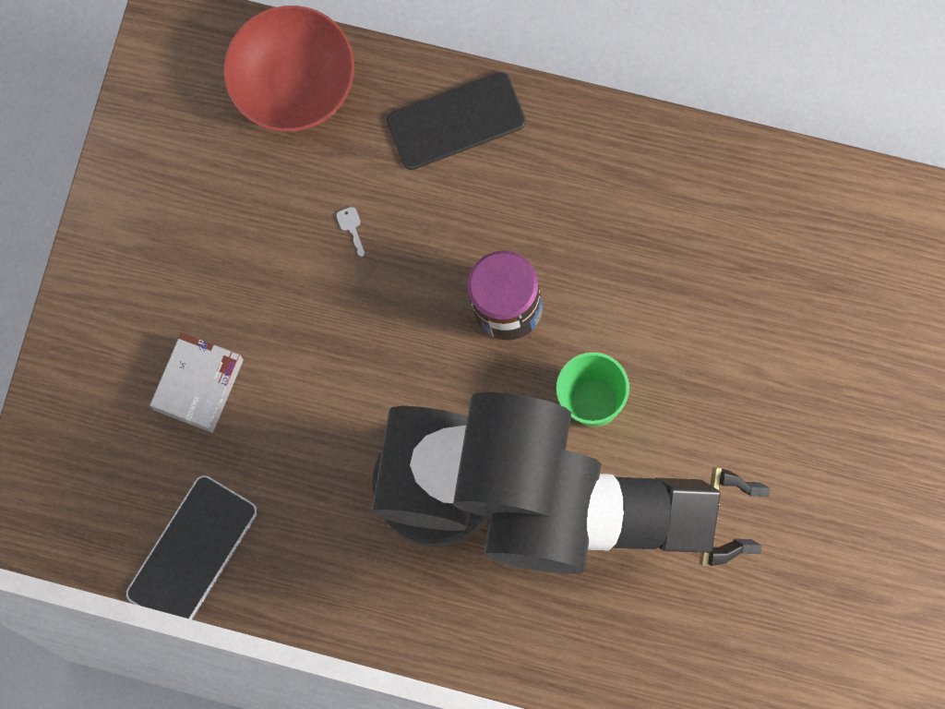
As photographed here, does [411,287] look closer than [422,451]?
No

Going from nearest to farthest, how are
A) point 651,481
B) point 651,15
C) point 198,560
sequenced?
point 651,481
point 198,560
point 651,15

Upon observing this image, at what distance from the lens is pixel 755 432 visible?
3.197 metres

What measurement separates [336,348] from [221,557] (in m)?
0.258

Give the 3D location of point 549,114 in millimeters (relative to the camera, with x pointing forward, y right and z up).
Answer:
(3287, 84, 264)

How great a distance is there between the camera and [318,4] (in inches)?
160.55

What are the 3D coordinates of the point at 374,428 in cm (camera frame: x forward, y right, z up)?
(322.7, -10.6, -8.0)

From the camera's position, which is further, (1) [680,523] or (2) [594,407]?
(2) [594,407]

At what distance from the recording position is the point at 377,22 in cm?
406.7

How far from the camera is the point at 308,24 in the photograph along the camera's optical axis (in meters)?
3.304

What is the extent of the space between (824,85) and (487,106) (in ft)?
2.805

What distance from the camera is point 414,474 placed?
9.994 feet

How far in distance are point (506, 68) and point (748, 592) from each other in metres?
0.635

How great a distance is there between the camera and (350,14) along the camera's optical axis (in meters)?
4.072

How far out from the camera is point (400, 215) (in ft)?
10.743

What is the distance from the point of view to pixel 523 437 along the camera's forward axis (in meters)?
2.905

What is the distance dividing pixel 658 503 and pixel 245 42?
2.397ft
